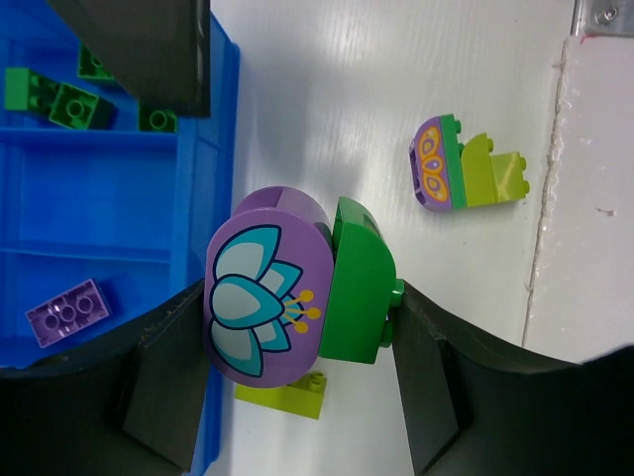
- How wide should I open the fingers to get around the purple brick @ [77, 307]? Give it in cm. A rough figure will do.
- I'd say 3 centimeters.
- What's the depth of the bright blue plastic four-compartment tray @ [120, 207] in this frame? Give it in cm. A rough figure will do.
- I'd estimate 31 centimeters.
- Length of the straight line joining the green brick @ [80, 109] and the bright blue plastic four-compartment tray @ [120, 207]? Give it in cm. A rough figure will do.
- Around 8 centimeters, point to point.
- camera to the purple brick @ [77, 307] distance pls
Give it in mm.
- 295 millimeters or so.
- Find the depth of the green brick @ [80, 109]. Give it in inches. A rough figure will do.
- About 12 inches from the camera.
